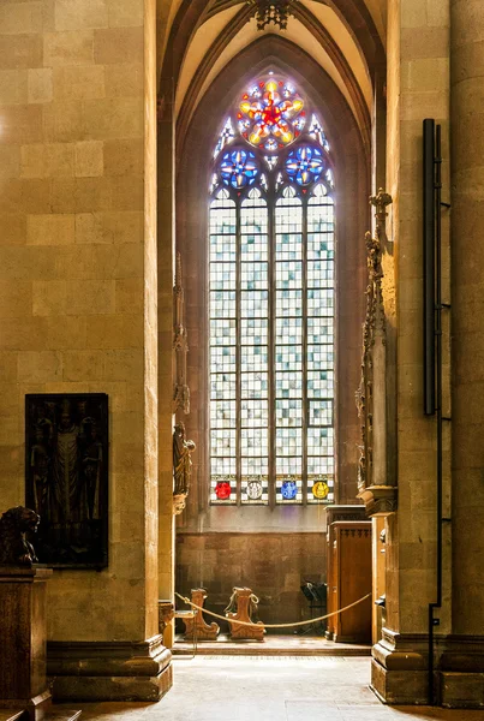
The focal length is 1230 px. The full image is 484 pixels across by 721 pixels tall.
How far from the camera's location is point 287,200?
2489 centimetres

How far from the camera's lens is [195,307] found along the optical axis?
23969mm

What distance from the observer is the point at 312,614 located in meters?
22.6

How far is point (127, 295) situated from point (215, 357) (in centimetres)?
1161

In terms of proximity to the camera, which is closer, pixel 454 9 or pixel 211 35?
pixel 454 9

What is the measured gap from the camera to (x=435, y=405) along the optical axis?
40.8 ft

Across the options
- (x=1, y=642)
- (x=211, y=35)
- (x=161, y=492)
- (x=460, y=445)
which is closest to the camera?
(x=1, y=642)

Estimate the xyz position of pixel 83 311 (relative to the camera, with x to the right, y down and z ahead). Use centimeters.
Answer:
(-165, -51, 1281)

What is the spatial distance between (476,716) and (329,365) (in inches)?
529

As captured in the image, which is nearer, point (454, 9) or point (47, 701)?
point (47, 701)

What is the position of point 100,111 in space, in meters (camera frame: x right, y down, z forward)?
(-1.50, -2.64, 13.08)

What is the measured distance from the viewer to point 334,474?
23594 millimetres

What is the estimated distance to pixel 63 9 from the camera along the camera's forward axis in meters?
13.2

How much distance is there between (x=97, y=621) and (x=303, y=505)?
1170 centimetres

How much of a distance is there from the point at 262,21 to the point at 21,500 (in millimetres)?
12245

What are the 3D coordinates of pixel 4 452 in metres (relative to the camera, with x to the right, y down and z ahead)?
(-2.44, 0.94, 12.65)

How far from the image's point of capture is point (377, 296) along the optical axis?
13109mm

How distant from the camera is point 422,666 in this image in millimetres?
12109

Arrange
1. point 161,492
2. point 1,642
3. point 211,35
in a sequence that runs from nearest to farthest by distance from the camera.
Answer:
point 1,642
point 161,492
point 211,35

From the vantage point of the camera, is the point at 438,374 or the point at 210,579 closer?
the point at 438,374

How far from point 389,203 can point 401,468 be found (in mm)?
2883

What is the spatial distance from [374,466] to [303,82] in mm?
13621

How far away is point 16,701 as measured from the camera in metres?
10.0
